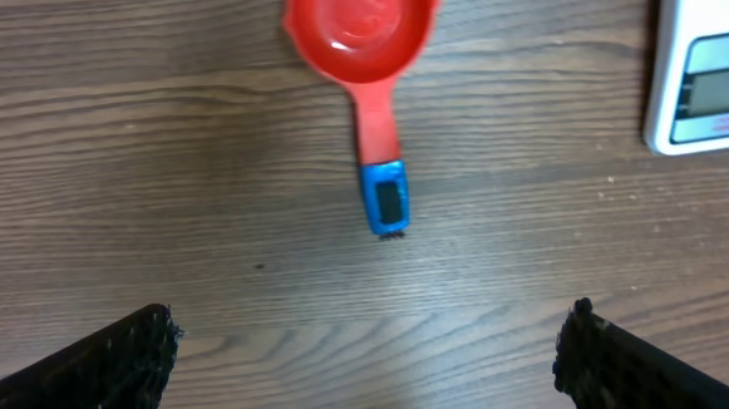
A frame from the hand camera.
How far left or right should I steer the arm to line up with the scale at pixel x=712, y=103? A rough figure will do. 17 centimeters right
If I'm looking through this camera, how far away is the scoop? A rough figure will do. 20 centimeters
By how much should the gripper move forward to bring its tips level with the scale? A rough figure will do. 13 centimeters
Tell me the horizontal and vertical moves to align the end effector with the scoop. A rough figure will do. 0 centimeters left, 6 centimeters up
